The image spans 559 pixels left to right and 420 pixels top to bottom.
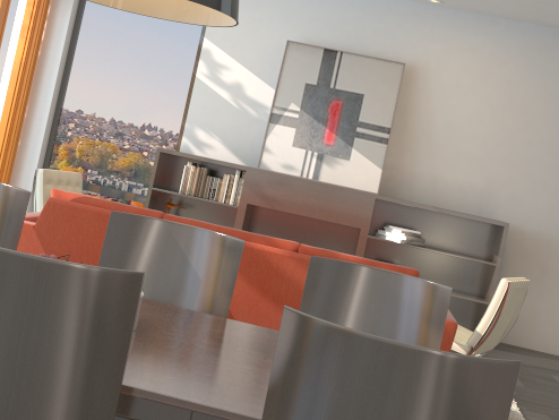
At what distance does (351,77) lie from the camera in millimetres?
9973

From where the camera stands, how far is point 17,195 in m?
3.52

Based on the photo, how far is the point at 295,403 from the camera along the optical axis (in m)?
1.99

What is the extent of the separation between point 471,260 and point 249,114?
2.64 meters

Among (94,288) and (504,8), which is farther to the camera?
(504,8)

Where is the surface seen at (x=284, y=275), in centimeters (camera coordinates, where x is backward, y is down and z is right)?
(-539, 35, 3)

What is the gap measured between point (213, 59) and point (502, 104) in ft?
9.70

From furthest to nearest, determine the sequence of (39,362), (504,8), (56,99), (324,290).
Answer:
(56,99)
(504,8)
(324,290)
(39,362)

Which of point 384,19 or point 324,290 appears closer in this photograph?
point 324,290

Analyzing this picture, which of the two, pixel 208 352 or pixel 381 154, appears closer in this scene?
pixel 208 352

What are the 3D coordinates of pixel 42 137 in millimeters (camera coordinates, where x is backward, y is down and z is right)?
(-10309, -750, -2462)

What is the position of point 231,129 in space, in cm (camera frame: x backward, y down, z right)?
(-1027, -83, -49)

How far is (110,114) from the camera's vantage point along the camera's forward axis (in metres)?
10.5

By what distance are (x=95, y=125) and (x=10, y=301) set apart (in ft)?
28.5

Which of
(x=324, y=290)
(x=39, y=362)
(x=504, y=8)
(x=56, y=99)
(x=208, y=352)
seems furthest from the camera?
(x=56, y=99)

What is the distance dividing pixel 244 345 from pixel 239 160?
24.3 feet

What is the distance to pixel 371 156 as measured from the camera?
32.3 feet

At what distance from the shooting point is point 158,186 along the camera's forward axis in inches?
392

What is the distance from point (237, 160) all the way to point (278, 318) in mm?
4958

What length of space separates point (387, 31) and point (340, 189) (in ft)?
5.90

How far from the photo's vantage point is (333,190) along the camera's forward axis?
31.2ft

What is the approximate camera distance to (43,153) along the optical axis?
34.2ft

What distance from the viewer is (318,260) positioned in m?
3.40
